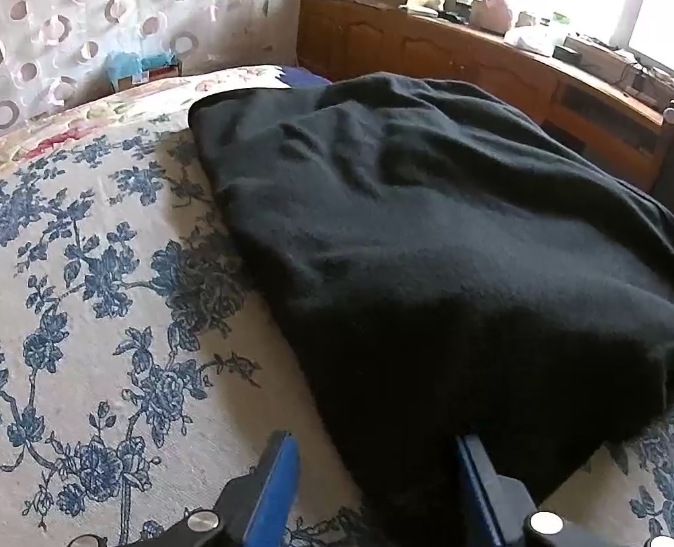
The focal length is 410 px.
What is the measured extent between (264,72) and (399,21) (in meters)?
0.605

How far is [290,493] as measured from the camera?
0.307ft

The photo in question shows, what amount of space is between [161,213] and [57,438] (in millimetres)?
133

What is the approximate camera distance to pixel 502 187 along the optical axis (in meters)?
0.200

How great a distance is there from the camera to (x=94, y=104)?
1089mm

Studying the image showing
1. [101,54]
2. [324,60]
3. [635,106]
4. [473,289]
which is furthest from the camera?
[324,60]

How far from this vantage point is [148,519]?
10.1cm

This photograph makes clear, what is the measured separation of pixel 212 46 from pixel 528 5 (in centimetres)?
141.9

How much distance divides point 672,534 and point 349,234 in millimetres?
187

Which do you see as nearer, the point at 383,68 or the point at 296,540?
the point at 296,540

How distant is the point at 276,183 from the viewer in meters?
0.204

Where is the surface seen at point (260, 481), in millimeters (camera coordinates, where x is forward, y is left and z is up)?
(85, 18, -46)

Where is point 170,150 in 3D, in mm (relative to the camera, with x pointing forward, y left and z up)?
(273, 119, 91)

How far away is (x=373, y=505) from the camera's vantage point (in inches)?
4.45

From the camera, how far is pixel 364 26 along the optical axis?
5.318ft

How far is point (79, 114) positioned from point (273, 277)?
1.278 metres

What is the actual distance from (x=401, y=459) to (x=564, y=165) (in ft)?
0.609

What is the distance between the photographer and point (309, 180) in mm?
205

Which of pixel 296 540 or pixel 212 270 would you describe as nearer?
pixel 296 540

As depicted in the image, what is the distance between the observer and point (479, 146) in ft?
0.733

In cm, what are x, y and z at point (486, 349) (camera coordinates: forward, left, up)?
(11.5, -4.4, -2.1)

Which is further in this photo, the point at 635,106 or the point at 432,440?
the point at 635,106

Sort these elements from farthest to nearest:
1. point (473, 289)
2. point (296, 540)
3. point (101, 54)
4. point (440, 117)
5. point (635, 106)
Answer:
point (101, 54) → point (635, 106) → point (440, 117) → point (473, 289) → point (296, 540)
